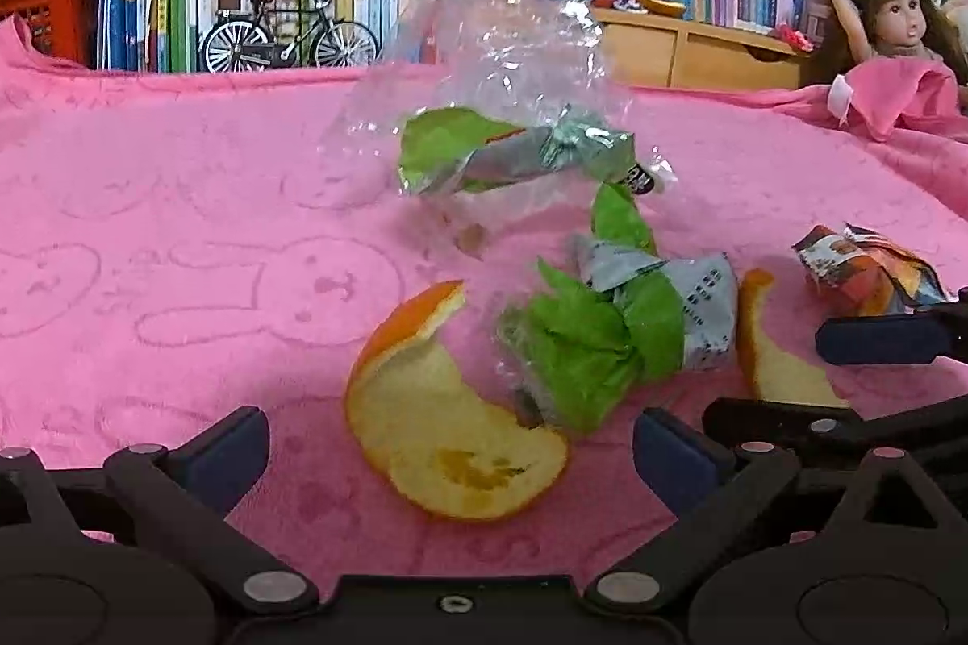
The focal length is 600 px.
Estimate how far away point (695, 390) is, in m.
0.197
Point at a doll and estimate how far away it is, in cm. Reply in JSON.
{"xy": [886, 15], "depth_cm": 48.0}
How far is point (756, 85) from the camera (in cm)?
61.6
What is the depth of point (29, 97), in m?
0.430
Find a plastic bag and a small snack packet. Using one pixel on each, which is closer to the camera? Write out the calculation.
Plastic bag: pixel (636, 317), depth ~ 17.3 cm
Small snack packet: pixel (860, 270), depth ~ 21.3 cm
Depths: 17.3 < 21.3
Answer: plastic bag
